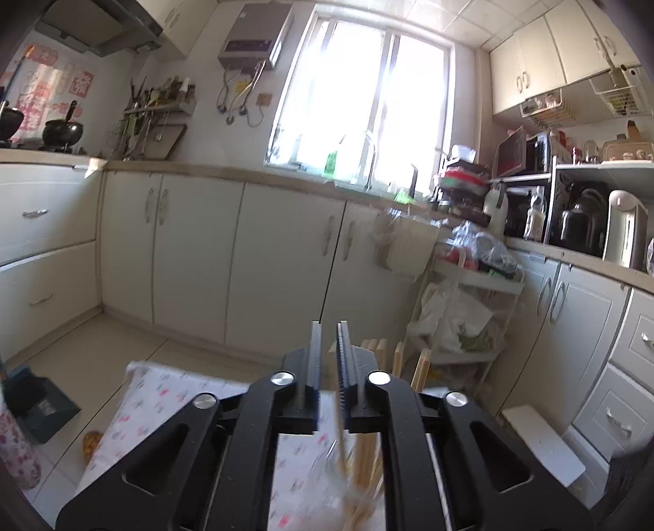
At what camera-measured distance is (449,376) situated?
2.689 ft

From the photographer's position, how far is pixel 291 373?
0.082m

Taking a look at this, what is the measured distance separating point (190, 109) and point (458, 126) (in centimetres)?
172.3

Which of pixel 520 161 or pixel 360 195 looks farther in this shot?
pixel 520 161

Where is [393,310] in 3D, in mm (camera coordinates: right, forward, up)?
(267, 944, -172)

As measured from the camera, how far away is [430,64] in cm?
130.4

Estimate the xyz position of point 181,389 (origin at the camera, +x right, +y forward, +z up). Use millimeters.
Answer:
(-195, 271, -167)

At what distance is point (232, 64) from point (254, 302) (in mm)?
1409

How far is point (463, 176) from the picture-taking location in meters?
1.083

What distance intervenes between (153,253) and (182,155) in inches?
29.01

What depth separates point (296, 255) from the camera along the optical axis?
901mm

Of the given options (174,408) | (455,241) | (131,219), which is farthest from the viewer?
(131,219)

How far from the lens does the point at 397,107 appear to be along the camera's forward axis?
137.8 centimetres

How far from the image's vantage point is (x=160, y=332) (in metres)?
0.951

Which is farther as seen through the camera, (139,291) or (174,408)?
(139,291)

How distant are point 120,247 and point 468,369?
5.188ft

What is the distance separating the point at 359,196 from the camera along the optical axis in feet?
2.829

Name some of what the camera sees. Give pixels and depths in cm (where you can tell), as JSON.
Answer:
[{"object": "white cart", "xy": [470, 302], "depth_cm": 72.1}, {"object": "bright window", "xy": [368, 94]}]
